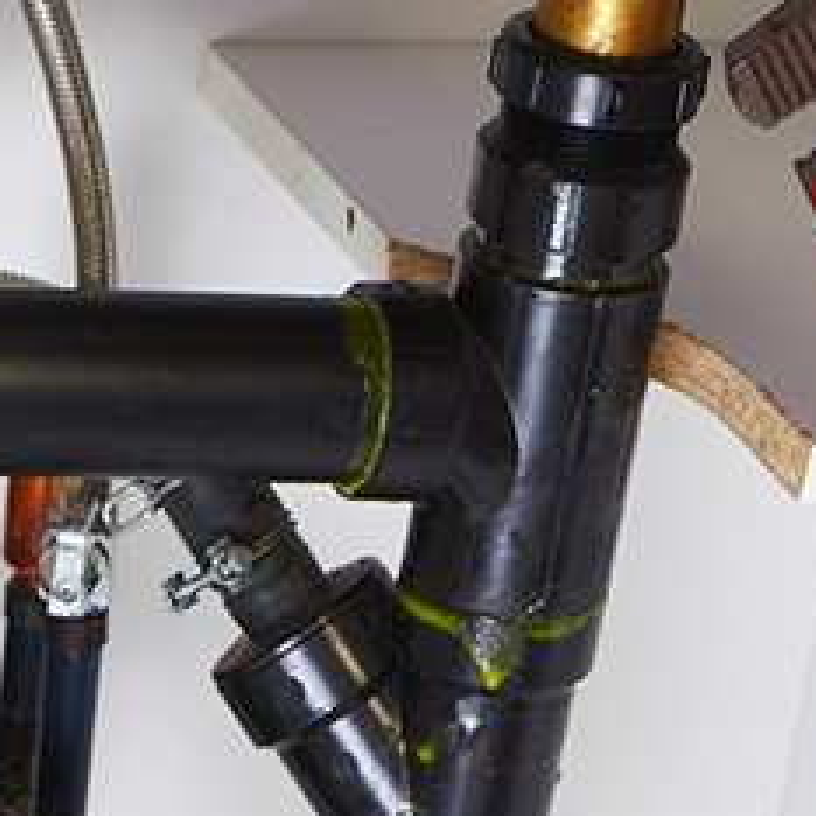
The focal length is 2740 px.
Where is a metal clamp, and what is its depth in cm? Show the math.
Position in the image: (78, 555)
Edge pixels: (71, 618), (82, 485)
Size in the image = sqrt((82 - 71)^2 + (618 - 485)^2) = 133 px
Actual size ≈ 3.3 cm
Distance from the camera = focal length * actual size / size in the image = 2740 * 3.3 / 133 = 68.0 cm
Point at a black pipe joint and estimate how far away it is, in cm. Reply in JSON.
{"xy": [337, 723], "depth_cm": 64.9}
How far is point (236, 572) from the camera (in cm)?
64.8
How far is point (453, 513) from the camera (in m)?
0.62
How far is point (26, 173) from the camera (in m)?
0.79
